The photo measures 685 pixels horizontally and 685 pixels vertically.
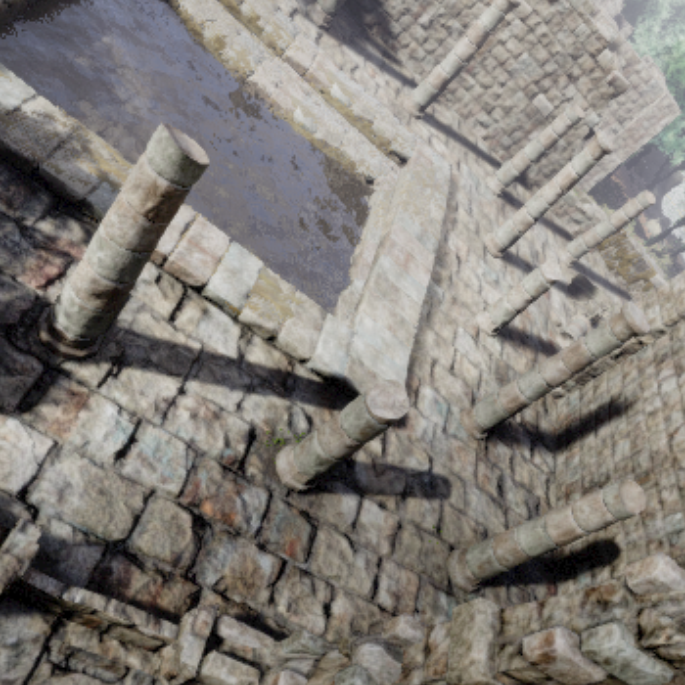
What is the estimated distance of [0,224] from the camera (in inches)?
340

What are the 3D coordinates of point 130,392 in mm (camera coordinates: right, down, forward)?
(-2673, 700, 8290)

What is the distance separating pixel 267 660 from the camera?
654 cm

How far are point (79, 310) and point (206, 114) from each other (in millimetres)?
7094

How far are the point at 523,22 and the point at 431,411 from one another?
13.9 metres

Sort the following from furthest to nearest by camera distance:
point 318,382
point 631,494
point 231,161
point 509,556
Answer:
point 231,161 > point 318,382 > point 509,556 > point 631,494

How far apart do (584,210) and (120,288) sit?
1977cm

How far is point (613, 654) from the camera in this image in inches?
174

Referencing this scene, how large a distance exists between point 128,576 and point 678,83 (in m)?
44.2

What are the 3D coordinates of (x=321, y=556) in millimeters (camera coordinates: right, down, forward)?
(-273, 3063, 8595)

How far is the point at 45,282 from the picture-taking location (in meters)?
8.48

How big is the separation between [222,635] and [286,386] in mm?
4296

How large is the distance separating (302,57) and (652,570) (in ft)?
49.0

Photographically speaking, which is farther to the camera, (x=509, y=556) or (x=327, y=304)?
(x=327, y=304)

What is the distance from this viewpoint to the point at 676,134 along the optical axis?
3990 centimetres

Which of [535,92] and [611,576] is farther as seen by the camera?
[535,92]

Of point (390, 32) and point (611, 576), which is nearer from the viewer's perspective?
point (611, 576)

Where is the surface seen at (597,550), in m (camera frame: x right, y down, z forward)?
(5.03, 4.10, 11.43)

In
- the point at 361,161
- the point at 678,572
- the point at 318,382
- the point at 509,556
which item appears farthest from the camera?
the point at 361,161

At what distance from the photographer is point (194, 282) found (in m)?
9.80

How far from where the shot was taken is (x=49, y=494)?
274 inches

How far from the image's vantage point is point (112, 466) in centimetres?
756

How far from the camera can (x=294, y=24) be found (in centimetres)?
1783
